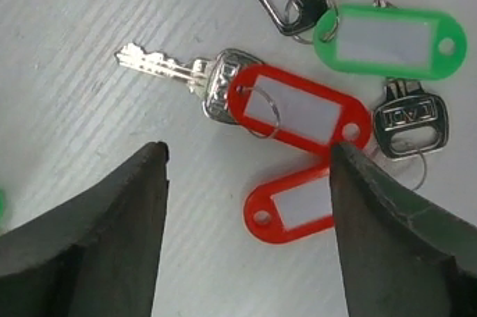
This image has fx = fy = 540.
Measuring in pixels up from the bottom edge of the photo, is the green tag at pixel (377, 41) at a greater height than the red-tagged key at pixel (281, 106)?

yes

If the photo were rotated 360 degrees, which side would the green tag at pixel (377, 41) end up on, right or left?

right

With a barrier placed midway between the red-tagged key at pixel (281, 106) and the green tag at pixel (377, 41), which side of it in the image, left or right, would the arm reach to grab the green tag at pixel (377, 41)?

right

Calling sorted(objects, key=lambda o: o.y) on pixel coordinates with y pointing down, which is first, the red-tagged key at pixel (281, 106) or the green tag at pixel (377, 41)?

the green tag

